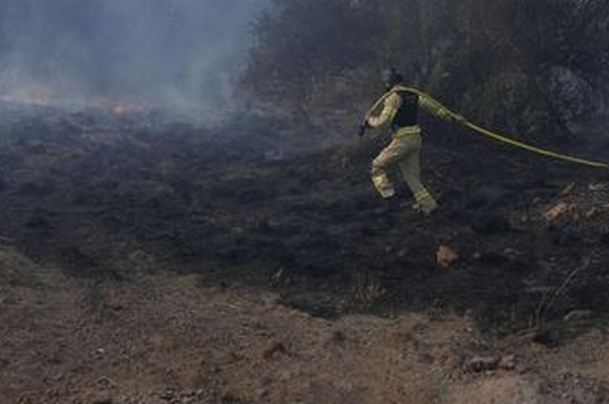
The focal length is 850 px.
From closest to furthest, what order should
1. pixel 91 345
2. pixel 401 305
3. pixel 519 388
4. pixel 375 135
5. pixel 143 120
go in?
pixel 519 388 < pixel 91 345 < pixel 401 305 < pixel 375 135 < pixel 143 120

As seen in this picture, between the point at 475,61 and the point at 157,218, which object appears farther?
the point at 475,61

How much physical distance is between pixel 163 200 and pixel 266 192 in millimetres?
1531

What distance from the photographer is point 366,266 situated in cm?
828

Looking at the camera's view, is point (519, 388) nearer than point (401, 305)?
Yes

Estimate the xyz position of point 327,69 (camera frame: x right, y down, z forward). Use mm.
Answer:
(497, -2913, 18511)

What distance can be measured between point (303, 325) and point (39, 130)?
575 inches

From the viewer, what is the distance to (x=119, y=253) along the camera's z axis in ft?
28.7

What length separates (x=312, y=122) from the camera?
64.6 ft

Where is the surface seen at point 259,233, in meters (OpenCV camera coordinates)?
(-0.53, 0.36, 9.80)

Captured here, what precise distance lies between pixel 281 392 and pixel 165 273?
10.0 feet

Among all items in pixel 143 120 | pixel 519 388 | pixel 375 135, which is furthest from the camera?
pixel 143 120

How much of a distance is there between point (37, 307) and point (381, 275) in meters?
3.09

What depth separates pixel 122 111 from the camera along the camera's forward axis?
2552cm

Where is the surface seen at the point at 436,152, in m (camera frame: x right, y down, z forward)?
(2.09, -0.79, 13.49)

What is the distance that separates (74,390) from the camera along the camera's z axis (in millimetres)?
5213

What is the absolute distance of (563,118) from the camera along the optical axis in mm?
14761

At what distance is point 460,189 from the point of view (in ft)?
38.0

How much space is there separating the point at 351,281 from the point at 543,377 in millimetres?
2935

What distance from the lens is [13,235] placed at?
9.29 m

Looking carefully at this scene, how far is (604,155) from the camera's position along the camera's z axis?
46.9ft

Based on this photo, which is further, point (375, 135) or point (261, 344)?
point (375, 135)

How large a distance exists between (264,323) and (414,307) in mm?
1302
